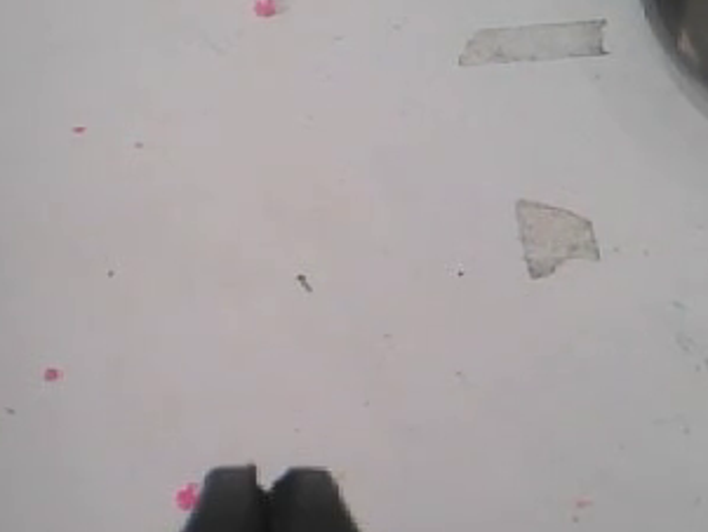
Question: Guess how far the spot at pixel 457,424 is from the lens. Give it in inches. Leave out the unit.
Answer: 11.1

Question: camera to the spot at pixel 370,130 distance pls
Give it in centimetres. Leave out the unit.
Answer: 36.3

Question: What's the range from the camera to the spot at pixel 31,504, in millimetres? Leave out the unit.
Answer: 262

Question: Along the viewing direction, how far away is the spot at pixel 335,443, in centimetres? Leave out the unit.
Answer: 27.7

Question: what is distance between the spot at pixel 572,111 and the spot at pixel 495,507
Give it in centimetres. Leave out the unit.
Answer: 15.1

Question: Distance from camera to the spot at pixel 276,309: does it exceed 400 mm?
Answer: no

